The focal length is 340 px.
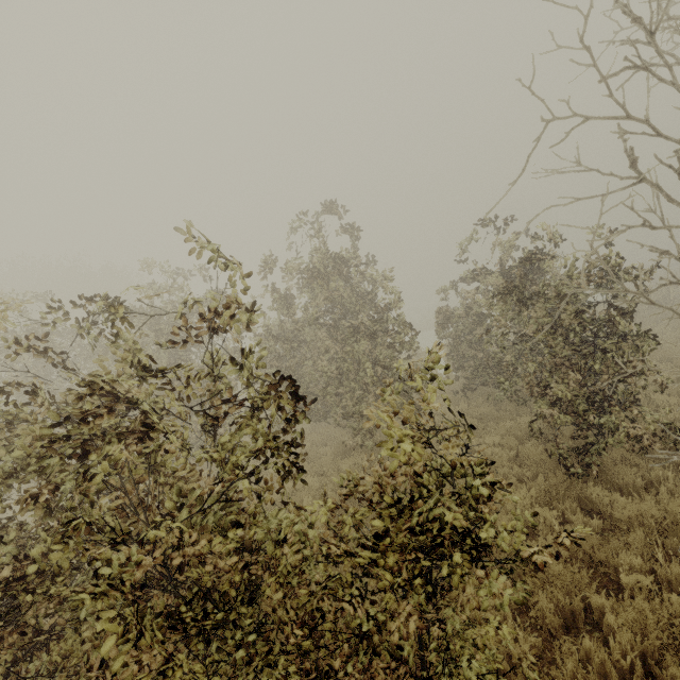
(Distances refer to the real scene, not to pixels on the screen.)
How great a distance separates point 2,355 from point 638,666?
17.5 meters

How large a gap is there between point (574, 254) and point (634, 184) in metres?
1.77

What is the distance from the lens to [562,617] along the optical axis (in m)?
4.01

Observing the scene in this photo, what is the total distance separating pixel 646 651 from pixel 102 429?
586cm

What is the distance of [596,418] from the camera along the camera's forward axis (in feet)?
18.7

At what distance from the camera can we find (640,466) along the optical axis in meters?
6.12

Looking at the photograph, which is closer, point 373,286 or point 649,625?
point 649,625

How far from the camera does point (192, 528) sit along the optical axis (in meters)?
2.16

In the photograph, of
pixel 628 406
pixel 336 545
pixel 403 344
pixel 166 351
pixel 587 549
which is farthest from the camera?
pixel 166 351

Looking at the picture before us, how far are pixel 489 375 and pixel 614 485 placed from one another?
5.30m

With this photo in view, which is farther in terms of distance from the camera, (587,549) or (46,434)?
(587,549)

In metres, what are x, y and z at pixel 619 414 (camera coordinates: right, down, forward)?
(4.66, 1.25, 5.66)

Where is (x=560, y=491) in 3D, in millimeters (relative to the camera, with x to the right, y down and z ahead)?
(3594, 2468, 5543)

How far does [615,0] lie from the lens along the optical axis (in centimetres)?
325

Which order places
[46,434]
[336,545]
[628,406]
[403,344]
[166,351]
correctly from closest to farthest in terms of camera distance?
[336,545]
[46,434]
[628,406]
[403,344]
[166,351]

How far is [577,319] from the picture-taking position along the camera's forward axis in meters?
5.58

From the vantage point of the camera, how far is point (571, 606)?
3938 millimetres

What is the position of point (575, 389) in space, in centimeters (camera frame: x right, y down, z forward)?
(412, 86, 595)

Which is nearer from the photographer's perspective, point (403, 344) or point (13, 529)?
point (13, 529)

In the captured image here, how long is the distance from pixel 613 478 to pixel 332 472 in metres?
5.58

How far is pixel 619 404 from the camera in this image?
5895 mm

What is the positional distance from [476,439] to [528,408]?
2.07 metres
